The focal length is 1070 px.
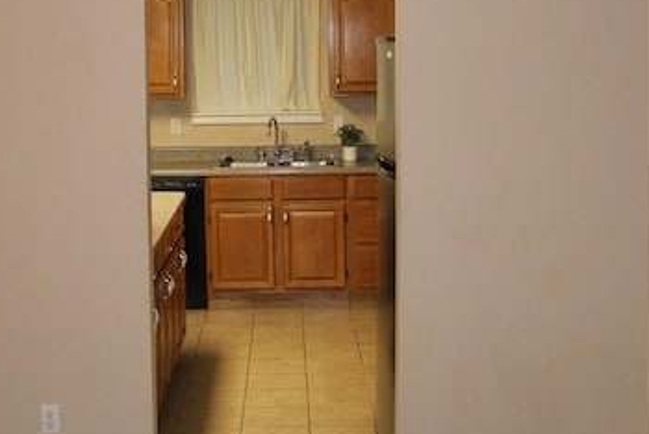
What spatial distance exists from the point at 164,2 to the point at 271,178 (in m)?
1.39

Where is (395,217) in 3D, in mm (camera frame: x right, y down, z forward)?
(252, 2, 3847)

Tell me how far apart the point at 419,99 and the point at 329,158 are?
3.79m

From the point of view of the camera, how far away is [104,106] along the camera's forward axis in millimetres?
3579

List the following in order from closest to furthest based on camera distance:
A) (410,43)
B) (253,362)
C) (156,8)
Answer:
(410,43) < (253,362) < (156,8)

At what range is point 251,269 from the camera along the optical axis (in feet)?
22.7

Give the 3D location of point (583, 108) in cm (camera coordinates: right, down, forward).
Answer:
(87, -37, 366)

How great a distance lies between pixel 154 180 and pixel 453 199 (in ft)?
11.3

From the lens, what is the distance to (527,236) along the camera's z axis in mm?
3712

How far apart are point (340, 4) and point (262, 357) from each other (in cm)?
251

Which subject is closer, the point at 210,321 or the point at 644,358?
the point at 644,358

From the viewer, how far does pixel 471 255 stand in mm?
3714

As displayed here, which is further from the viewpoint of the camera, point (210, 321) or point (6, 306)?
point (210, 321)

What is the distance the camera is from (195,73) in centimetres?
737

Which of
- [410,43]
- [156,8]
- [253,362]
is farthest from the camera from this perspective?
[156,8]

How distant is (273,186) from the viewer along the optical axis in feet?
22.4

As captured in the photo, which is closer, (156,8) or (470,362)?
(470,362)

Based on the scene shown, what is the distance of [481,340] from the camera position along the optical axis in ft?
12.3

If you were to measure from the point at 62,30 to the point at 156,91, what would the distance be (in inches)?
140

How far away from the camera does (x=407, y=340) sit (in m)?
3.75

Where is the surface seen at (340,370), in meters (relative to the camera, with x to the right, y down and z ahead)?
(0.08, 0.78, 5.56)

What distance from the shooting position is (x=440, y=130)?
3.64 m

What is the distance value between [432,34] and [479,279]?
848 mm
